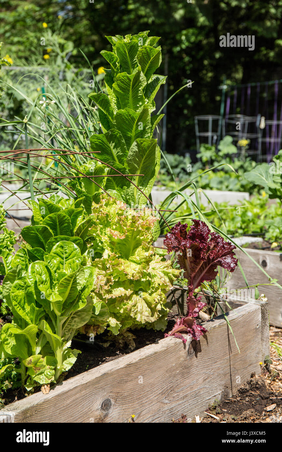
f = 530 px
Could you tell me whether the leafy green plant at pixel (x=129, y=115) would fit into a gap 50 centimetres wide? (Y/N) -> Y
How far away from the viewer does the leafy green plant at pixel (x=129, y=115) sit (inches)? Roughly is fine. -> 70 inches
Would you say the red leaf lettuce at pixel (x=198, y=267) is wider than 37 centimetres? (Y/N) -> N
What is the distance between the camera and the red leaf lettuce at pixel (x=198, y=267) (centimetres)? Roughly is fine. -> 165 centimetres
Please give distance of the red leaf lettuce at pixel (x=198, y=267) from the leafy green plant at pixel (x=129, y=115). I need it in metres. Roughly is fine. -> 0.56 metres
